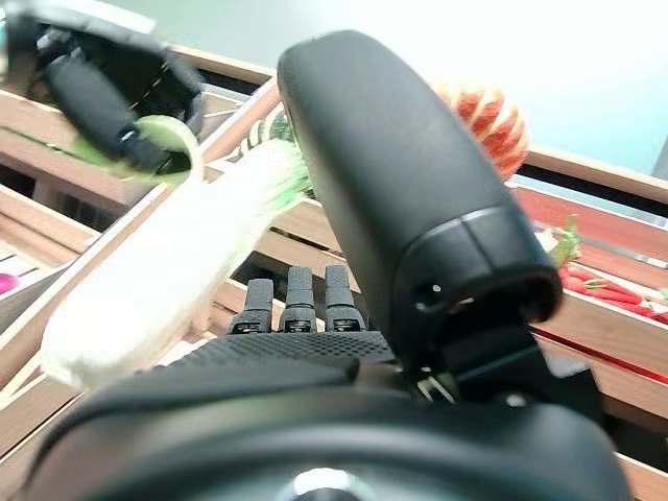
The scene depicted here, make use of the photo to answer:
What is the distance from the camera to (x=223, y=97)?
2.547 ft

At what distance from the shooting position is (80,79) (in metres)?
0.213

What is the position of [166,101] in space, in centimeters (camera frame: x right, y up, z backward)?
(-13.5, 11.9, -26.3)

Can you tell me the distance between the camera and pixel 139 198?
20.80 inches

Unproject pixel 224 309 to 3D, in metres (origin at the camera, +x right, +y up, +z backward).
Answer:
(-0.183, -0.111, -0.552)

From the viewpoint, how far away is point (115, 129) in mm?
220

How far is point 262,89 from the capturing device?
68.9 centimetres

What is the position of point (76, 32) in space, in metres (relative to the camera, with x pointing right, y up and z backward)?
(-0.172, 0.145, -0.212)

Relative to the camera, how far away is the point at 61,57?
0.694 ft

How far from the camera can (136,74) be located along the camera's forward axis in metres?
0.243

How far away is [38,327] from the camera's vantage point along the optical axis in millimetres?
399

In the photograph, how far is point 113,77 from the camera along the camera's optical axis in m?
0.239
